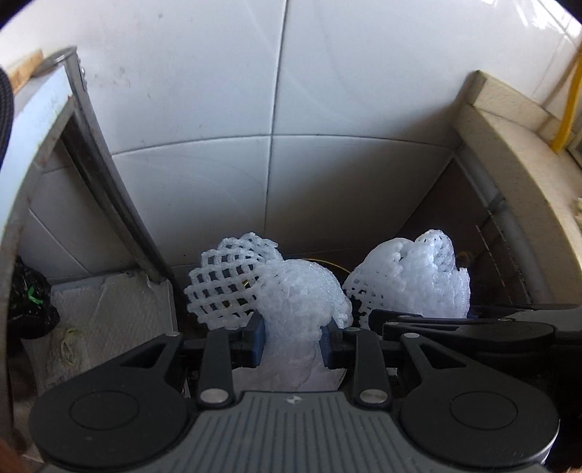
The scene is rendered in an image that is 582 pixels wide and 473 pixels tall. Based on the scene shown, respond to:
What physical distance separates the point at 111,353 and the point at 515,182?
536 mm

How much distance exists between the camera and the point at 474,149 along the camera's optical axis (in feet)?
0.749

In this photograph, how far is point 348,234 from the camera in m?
0.489

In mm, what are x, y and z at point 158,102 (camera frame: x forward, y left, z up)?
(209, 133, 149)

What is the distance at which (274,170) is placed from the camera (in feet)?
1.089

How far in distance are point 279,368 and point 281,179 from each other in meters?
0.273

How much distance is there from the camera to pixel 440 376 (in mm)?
63

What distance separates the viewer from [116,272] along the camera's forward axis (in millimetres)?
385

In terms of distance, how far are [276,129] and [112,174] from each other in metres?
0.197

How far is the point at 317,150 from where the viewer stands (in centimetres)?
31.1

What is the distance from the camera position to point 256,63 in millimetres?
200

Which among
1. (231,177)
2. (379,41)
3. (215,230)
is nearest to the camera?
(379,41)

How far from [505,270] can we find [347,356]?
0.233m

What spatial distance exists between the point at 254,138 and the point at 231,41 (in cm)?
12.0

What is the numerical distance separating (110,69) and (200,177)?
0.180m

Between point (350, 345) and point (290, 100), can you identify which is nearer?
point (350, 345)

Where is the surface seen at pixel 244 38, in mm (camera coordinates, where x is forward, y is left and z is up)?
(174, 43, 186)

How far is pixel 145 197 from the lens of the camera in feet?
1.033

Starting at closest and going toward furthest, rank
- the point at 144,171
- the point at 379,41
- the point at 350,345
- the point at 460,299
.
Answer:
1. the point at 350,345
2. the point at 460,299
3. the point at 379,41
4. the point at 144,171

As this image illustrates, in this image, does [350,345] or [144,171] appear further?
[144,171]

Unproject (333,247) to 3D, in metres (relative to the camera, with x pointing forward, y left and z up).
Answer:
(0.521, -0.076, 0.015)

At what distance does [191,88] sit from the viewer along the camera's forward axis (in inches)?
8.17

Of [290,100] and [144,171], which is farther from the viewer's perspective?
[144,171]
